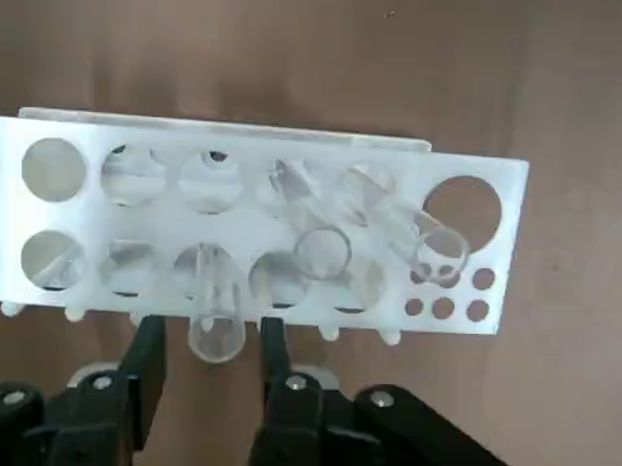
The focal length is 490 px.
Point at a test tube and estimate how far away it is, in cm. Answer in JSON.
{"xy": [217, 334], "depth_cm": 15.4}
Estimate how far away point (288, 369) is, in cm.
11.5
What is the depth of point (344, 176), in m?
0.18
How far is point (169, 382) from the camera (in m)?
0.29
